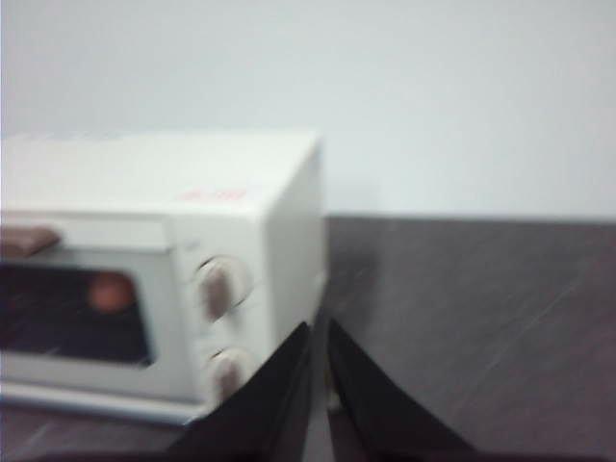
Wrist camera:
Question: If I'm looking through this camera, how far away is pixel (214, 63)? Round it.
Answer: 68 centimeters

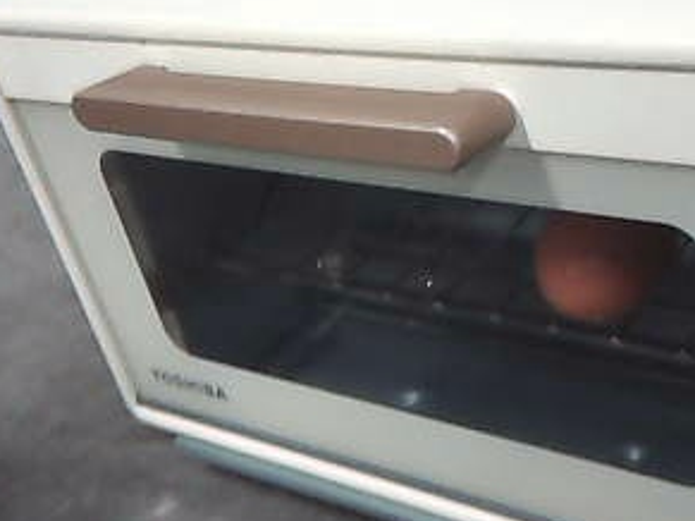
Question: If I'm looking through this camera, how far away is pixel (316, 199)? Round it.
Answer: 47 centimeters

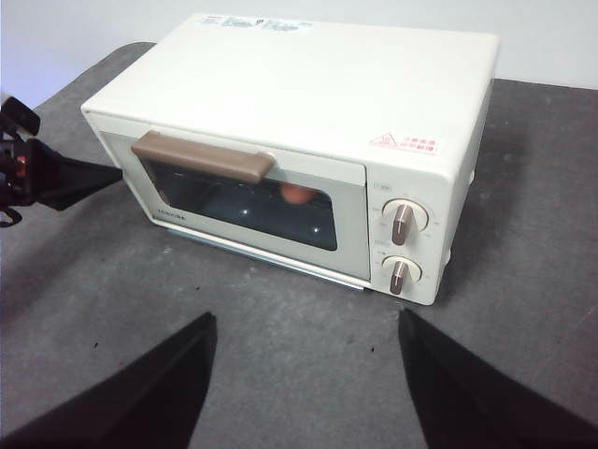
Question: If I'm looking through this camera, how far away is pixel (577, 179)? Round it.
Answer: 54 centimeters

